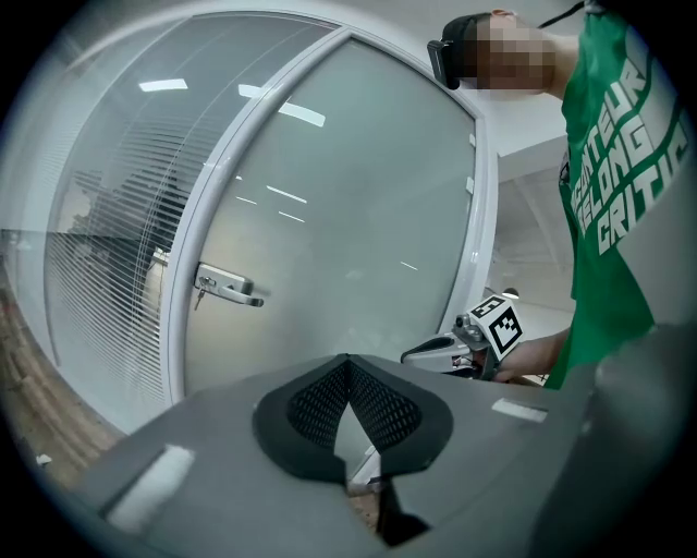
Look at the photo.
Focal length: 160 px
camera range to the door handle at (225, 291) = 36 centimeters
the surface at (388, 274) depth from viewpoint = 55 centimeters
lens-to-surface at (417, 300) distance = 60 centimeters
